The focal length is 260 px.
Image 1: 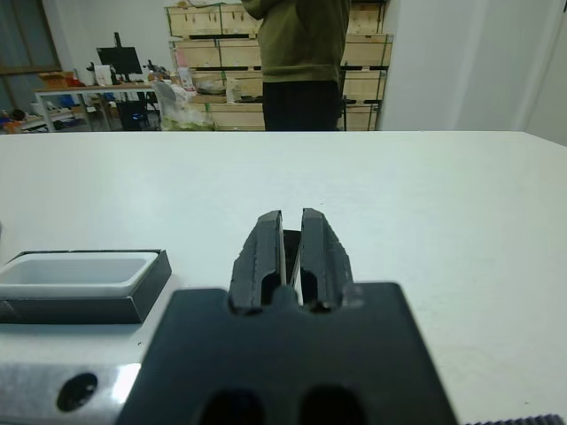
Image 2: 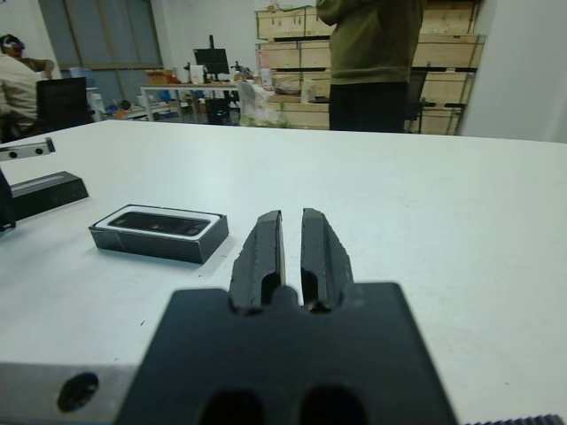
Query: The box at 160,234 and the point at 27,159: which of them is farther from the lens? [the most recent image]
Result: The point at 27,159.
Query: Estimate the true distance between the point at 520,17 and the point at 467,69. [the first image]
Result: About 1.6 ft.
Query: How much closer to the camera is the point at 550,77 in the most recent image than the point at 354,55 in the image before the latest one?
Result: 1.7 ft.
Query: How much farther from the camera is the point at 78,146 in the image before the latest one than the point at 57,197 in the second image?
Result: 0.8 ft.
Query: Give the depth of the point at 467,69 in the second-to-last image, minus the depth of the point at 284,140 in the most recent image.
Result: 4.9 ft.
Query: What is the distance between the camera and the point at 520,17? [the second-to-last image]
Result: About 6.2 ft.
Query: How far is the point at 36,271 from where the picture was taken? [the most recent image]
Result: About 0.7 ft.
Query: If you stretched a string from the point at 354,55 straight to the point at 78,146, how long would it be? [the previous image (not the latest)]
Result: About 8.1 ft.
